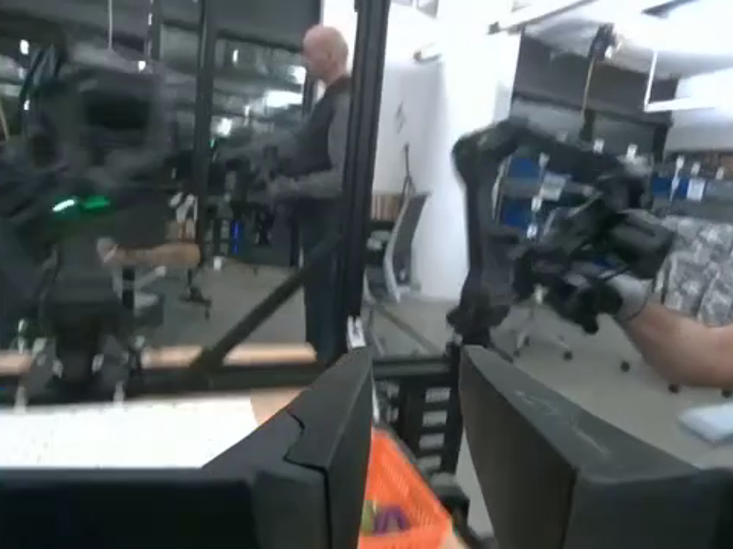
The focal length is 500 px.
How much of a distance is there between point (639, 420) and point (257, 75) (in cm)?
365.7

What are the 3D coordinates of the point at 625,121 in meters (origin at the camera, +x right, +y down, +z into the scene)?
(2.580, -1.530, 4.859)

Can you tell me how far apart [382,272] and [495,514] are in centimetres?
297.9

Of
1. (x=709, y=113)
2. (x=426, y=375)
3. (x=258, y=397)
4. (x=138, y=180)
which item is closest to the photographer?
(x=138, y=180)

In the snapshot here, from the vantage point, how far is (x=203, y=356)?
2.251ft

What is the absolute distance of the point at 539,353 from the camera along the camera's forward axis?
3765 millimetres

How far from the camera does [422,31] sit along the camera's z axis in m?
4.229

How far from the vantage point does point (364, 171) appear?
0.705 meters

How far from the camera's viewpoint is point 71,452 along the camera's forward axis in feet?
1.750

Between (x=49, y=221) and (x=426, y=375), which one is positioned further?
(x=426, y=375)

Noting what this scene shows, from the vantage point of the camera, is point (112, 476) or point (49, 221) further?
point (49, 221)

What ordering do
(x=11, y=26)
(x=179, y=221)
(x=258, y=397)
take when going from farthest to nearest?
(x=11, y=26), (x=179, y=221), (x=258, y=397)

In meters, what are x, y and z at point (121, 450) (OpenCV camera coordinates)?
(-0.270, 0.195, 0.545)

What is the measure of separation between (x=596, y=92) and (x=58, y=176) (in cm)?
530.8

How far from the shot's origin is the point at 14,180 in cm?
41.6

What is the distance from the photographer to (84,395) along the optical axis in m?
0.629

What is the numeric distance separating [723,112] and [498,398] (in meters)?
5.840

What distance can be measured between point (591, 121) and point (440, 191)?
1.803 meters

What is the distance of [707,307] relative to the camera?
2.964 meters

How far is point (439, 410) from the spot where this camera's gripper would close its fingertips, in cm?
75.8

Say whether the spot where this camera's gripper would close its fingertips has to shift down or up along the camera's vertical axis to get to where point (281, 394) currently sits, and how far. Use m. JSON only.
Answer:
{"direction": "down", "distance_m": 0.154}

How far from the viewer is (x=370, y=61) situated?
667 mm

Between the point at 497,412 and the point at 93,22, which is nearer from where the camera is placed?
the point at 497,412

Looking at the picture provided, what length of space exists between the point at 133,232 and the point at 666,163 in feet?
18.627

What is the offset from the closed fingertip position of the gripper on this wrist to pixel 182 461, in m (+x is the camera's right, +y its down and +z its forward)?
(-0.212, 0.183, 0.427)

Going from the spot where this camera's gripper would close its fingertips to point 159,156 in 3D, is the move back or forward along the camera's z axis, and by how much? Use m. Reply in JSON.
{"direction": "forward", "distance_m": 0.340}

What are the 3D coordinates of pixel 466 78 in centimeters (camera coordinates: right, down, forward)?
(86.3, -169.0, 424.5)
